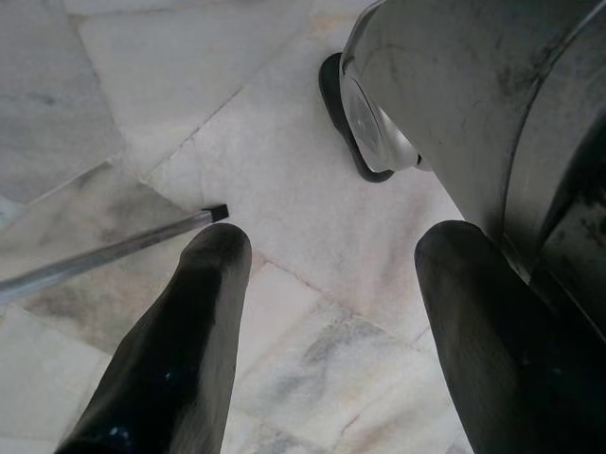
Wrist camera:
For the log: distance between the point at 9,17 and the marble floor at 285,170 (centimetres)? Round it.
~41 cm
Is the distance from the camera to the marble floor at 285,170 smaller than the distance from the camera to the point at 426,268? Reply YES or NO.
NO
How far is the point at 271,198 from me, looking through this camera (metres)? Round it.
Somewhere near 0.57 m.
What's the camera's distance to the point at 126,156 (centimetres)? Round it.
Approximately 55 cm.
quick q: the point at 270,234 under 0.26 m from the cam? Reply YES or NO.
NO
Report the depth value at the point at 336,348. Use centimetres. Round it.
Its depth is about 65 cm.
